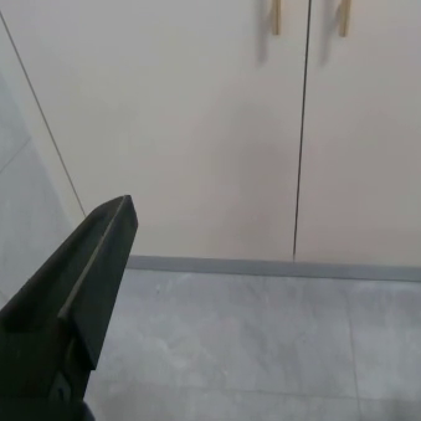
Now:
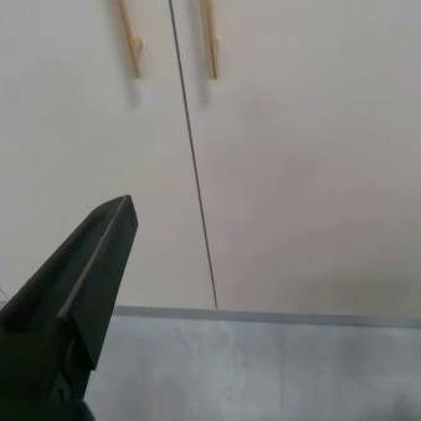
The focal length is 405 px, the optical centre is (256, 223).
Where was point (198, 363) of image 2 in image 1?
[271, 312]
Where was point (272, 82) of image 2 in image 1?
[393, 40]
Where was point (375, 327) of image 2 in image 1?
out of view
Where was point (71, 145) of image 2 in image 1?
[204, 97]
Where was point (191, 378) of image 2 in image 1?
[267, 325]
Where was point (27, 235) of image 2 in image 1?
[139, 184]
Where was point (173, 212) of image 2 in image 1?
[278, 162]
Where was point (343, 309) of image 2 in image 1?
[409, 260]
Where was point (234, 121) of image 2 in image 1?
[353, 75]
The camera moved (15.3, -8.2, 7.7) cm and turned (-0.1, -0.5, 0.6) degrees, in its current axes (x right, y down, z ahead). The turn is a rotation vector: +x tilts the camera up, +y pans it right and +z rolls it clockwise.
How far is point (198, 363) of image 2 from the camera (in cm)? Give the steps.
In image 1: (271, 312)
Lens distortion: small
Without the rotation = (271, 312) rotated by (0.1, 0.5, -0.6) degrees = (275, 311)
Parallax in x = 275 - 198 = 77 px
Pixels from centre = 275 - 256 = 19 px
Depth = (focal length · move right - pixels from centre · move ahead) / parallax = (405 · 15.3 - 19 · 7.7) / 77 = (6196.5 - 146.3) / 77 = 6050.2 / 77 = 78.6 cm
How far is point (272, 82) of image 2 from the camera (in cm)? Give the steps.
In image 1: (393, 40)
Lens distortion: small
Without the rotation = (393, 40) rotated by (0.1, 0.5, -0.6) degrees = (395, 37)
Parallax in x = 395 - 272 = 123 px
Pixels from centre = 395 - 256 = 139 px
Depth = (focal length · move right - pixels from centre · move ahead) / parallax = (405 · 15.3 - 139 · 7.7) / 123 = (6196.5 - 1070.3) / 123 = 5126.2 / 123 = 41.7 cm
